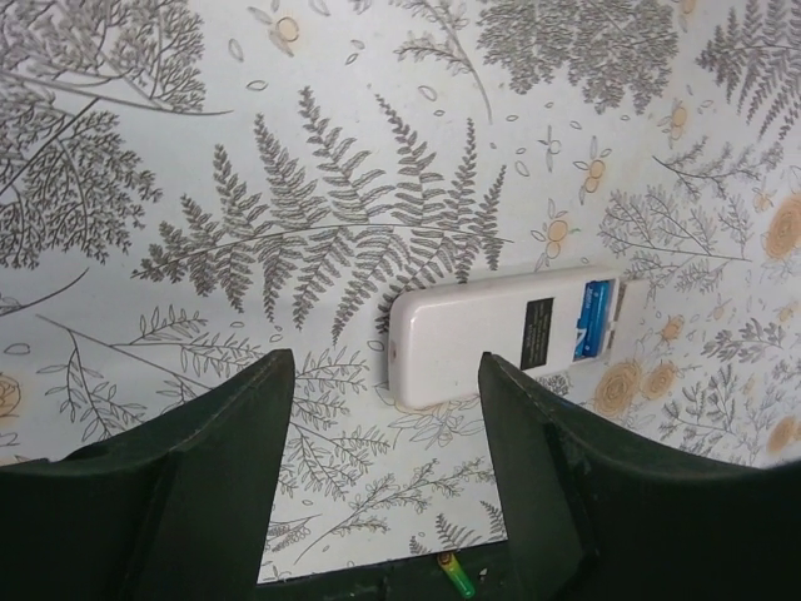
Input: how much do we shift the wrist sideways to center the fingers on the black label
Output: 0.072 m to the right
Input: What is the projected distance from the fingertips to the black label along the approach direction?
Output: 0.067 m
